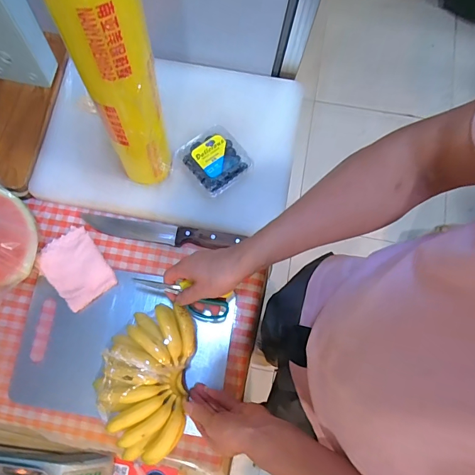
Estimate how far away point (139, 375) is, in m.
0.517
